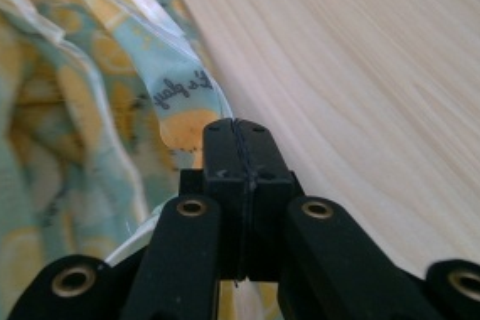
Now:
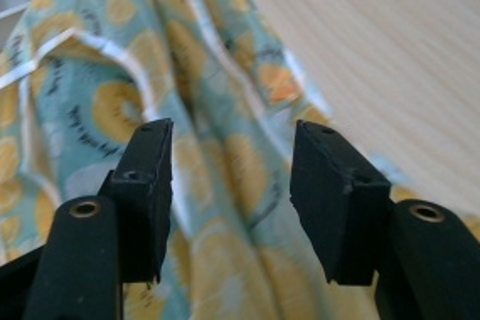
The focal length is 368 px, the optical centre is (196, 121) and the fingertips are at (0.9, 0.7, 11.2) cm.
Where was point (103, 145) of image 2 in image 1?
out of view
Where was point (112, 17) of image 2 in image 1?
out of view
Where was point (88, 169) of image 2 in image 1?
out of view
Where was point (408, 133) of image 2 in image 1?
[382, 224]
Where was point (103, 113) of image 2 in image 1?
out of view
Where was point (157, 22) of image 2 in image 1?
[1, 86]
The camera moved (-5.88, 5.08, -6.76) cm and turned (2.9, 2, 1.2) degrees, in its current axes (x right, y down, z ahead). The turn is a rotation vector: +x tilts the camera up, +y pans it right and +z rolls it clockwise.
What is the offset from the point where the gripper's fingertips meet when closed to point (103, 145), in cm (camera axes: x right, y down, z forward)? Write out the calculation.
In image 1: out of view, so can't triangulate
Estimated depth ≈ 19.1 cm
Right of the camera = (x - centre x) · depth / focal length = (103 - 196) · 19.1 / 368 = -4.8 cm
Down from the camera = (y - centre y) · depth / focal length = (145 - 121) · 19.1 / 368 = 1.2 cm
Offset = (right, down, depth) - fingertips = (-4.8, 1.2, 19.1) - (0.9, 0.7, 11.2) = (-5.7, 0.5, 7.9) cm
If I closed now, would that point be between the fingertips? no
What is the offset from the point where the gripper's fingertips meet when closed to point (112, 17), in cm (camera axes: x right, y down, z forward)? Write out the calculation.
In image 1: out of view, so can't triangulate
Estimated depth ≈ 21.4 cm
Right of the camera = (x - centre x) · depth / focal length = (112 - 196) · 21.4 / 368 = -4.9 cm
Down from the camera = (y - centre y) · depth / focal length = (17 - 121) · 21.4 / 368 = -6.0 cm
Offset = (right, down, depth) - fingertips = (-4.9, -6.0, 21.4) - (0.9, 0.7, 11.2) = (-5.8, -6.7, 10.2) cm
If I closed now, would that point be between the fingertips? no
